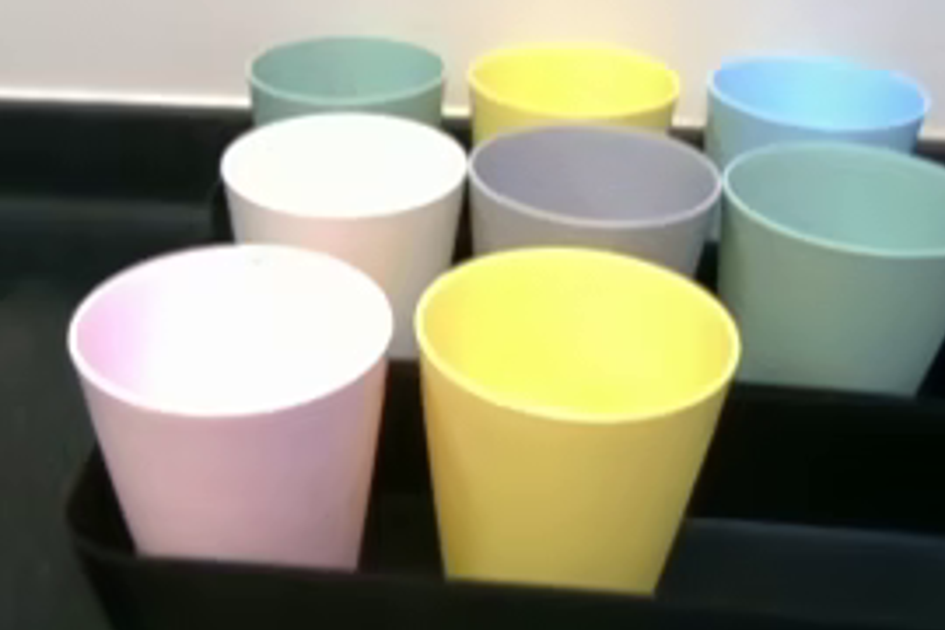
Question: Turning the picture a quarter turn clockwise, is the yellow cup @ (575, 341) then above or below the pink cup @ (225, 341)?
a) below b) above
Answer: a

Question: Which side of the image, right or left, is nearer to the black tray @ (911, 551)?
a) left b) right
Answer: b

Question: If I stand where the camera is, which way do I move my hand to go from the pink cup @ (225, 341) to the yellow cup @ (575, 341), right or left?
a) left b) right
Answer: b

